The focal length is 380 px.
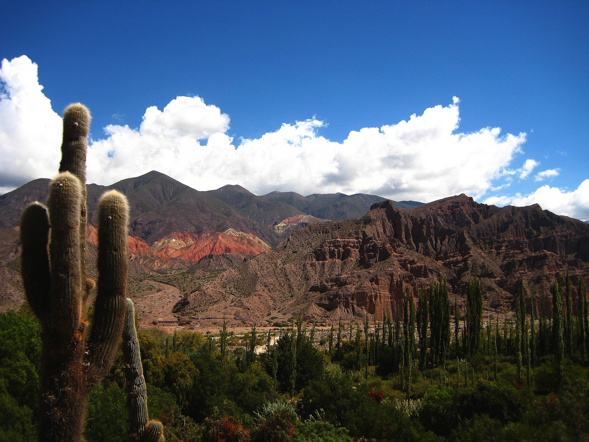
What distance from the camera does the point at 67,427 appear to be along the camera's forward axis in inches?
215

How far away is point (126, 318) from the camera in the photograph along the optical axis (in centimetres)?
709

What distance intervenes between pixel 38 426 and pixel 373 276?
233 feet

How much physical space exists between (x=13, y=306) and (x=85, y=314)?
155 feet

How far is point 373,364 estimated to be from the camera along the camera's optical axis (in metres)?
36.3

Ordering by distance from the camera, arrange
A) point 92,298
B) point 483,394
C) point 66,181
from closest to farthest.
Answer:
point 66,181 → point 92,298 → point 483,394

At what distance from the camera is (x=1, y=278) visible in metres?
50.8

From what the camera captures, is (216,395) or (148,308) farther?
(148,308)

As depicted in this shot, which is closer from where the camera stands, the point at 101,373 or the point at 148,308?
the point at 101,373

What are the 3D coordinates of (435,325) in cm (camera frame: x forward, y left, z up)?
(3616, -1354, -1011)

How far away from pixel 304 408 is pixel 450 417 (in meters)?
7.06

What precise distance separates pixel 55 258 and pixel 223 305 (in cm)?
6769

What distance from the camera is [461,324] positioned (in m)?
73.1

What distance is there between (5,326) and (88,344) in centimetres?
1257

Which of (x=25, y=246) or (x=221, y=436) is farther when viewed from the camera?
(x=221, y=436)

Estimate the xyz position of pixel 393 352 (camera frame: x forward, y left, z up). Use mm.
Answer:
(36438, -9632, -12730)

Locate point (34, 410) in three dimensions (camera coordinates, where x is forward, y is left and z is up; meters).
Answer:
(12.34, 8.54, -6.24)

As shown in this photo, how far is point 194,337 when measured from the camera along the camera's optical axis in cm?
4334

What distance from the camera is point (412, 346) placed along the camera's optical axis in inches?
1154

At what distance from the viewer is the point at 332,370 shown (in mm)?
30703

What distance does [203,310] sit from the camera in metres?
69.0

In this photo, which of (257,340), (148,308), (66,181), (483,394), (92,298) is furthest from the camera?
(148,308)

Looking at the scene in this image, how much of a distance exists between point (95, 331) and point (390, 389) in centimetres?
2634
